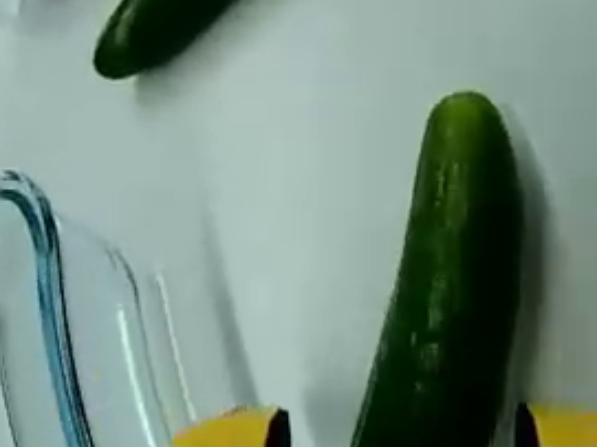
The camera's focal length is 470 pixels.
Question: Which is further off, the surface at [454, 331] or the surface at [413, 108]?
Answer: the surface at [413, 108]

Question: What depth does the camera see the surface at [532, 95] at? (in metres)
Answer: ~0.131 meters

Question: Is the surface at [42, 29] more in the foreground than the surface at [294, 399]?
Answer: no

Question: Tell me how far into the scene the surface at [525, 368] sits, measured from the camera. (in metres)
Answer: ~0.118 meters

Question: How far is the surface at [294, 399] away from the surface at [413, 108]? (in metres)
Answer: ~0.102 meters

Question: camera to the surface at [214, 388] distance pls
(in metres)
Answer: ~0.152 meters

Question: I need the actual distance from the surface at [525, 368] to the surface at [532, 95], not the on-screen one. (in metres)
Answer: ~0.086 meters

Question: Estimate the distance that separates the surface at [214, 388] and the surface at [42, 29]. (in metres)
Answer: ~0.236 meters

